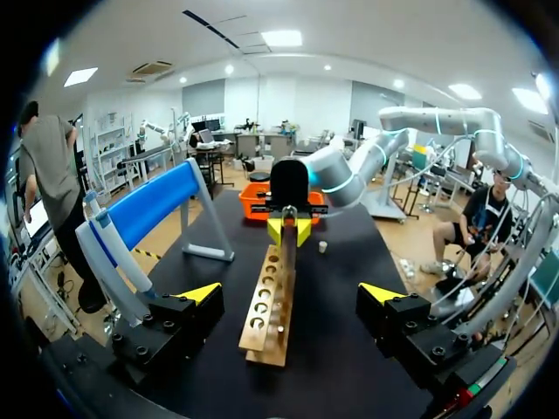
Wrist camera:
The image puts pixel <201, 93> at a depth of 434 cm.
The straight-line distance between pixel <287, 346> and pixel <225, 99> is 594 cm.
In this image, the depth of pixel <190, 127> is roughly 268 cm.
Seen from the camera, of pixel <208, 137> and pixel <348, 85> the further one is pixel <348, 85>.
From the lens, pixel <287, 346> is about 29 cm away.
